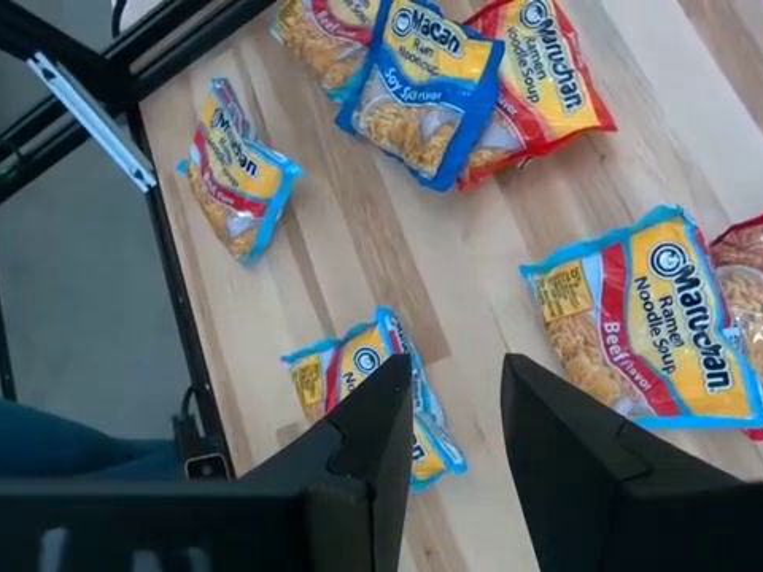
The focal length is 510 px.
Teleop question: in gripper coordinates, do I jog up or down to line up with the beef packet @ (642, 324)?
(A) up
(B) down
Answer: B
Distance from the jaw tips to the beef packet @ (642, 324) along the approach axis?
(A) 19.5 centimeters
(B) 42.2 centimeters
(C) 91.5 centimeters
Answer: A
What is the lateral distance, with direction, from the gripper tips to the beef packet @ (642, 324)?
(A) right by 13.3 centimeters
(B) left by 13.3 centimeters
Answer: A
